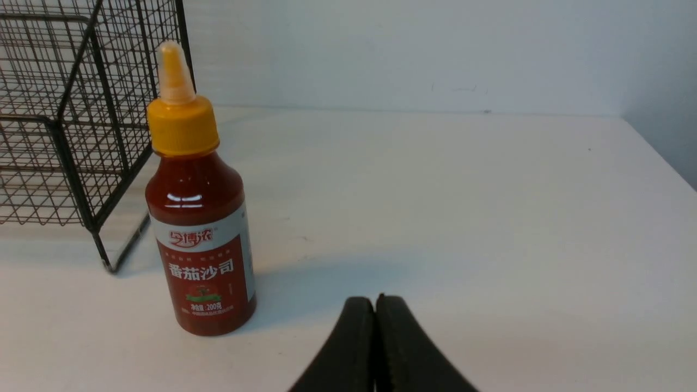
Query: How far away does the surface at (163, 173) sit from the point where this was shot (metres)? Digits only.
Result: 0.256
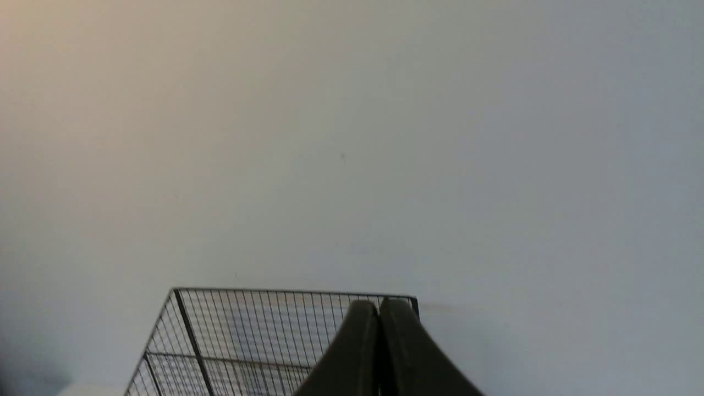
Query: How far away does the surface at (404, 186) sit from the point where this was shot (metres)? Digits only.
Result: 0.574
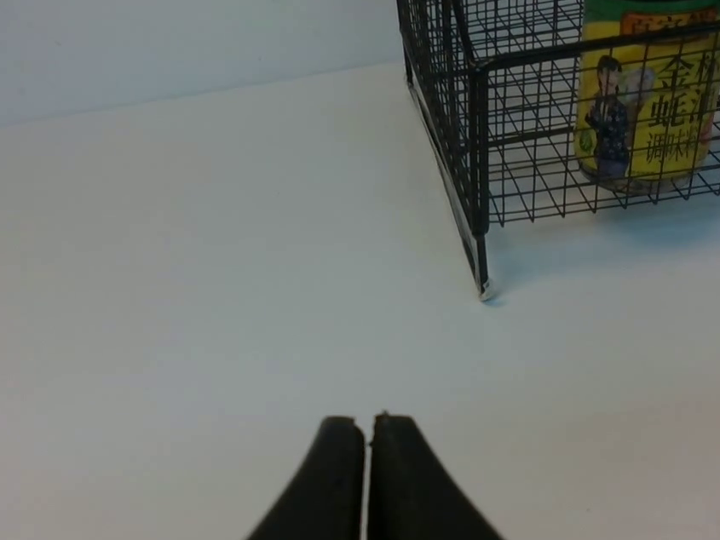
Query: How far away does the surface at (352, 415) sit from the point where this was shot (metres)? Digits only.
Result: 0.321
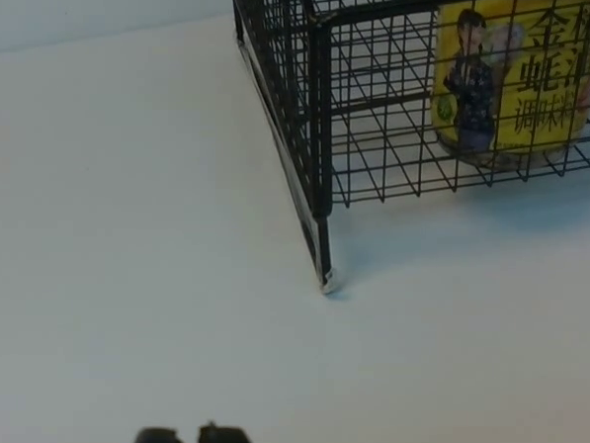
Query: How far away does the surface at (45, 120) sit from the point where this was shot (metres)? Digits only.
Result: 0.502
